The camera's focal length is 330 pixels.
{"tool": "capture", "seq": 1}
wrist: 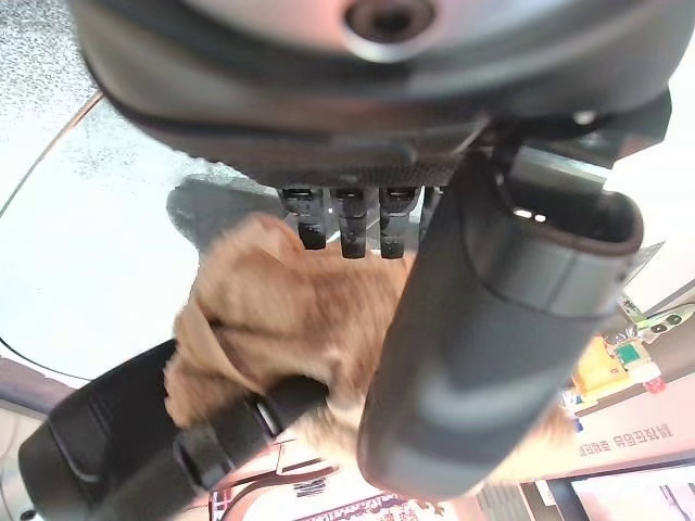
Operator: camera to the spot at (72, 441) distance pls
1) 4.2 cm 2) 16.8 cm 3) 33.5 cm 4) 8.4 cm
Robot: 2
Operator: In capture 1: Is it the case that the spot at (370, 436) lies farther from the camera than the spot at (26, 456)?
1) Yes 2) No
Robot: 2
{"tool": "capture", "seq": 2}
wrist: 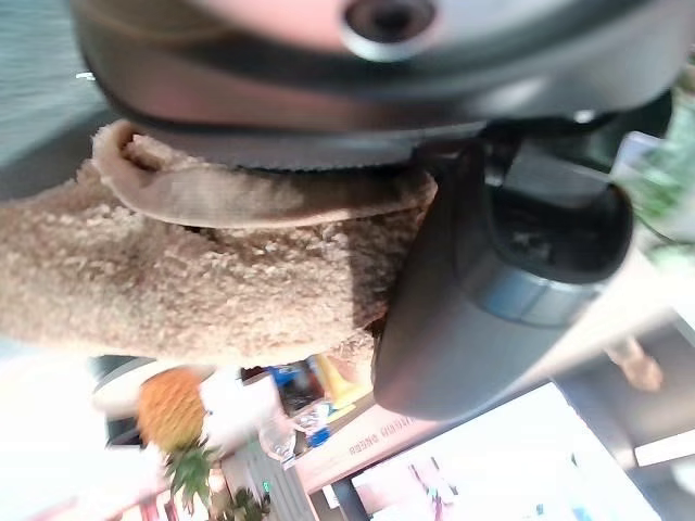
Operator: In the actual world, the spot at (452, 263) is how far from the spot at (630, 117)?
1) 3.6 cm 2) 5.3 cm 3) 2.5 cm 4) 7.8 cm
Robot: 1
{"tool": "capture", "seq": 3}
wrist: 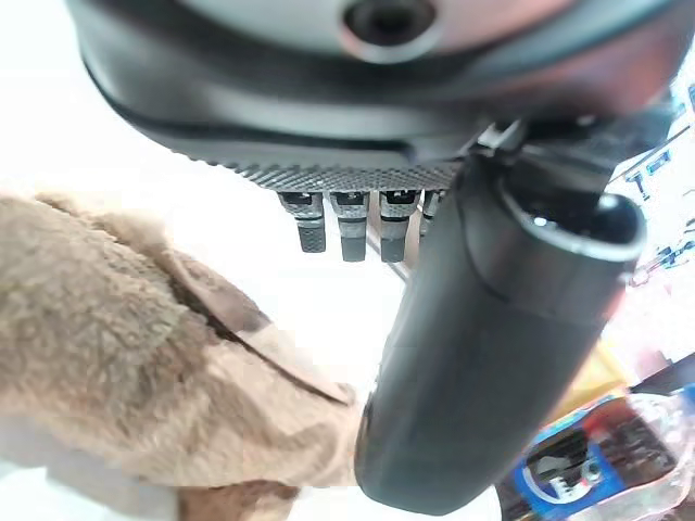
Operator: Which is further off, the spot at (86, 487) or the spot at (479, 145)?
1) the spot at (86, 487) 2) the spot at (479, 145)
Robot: 1
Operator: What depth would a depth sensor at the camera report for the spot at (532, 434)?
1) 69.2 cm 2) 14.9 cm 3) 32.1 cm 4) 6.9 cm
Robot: 4
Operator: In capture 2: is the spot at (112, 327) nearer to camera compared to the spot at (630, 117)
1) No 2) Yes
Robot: 1
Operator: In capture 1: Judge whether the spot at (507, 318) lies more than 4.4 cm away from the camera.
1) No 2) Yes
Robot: 2
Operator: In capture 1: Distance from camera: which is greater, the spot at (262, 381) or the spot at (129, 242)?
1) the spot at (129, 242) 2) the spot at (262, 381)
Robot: 1
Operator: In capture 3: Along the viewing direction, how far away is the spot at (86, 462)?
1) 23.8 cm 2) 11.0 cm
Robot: 2
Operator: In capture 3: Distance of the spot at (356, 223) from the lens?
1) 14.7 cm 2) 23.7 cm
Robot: 1
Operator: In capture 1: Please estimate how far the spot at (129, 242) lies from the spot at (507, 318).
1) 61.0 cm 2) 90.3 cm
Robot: 2
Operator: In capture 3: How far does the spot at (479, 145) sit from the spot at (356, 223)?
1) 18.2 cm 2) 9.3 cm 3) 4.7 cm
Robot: 2
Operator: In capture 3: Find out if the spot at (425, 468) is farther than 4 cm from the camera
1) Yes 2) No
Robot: 1
